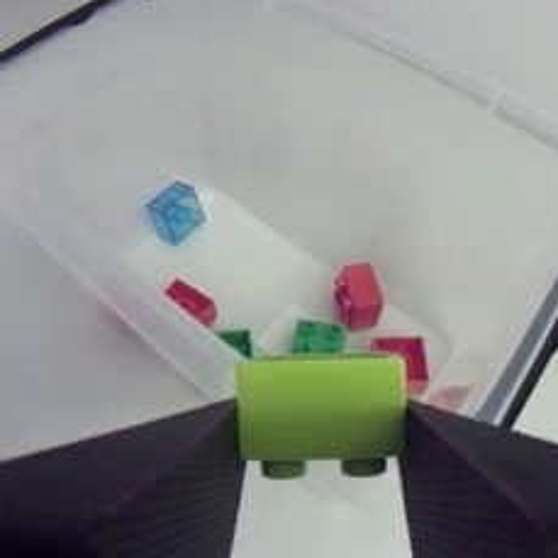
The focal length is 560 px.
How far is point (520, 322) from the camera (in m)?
0.190
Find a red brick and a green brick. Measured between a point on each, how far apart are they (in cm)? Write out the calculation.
Red brick: pixel (356, 293), depth ~ 34.5 cm
Green brick: pixel (317, 405), depth ~ 10.0 cm
Difference in the image plane ~ 2.1 cm
Depth difference = 34.5 - 10.0 = 24.5 cm
Straight-line distance = sqrt(difference in the image plane**2 + depth difference**2) = sqrt(2.1**2 + 24.5**2) = 24.6 cm
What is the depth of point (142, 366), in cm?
34.0
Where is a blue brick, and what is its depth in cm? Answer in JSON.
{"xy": [171, 215], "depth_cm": 37.8}
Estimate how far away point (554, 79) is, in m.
0.457
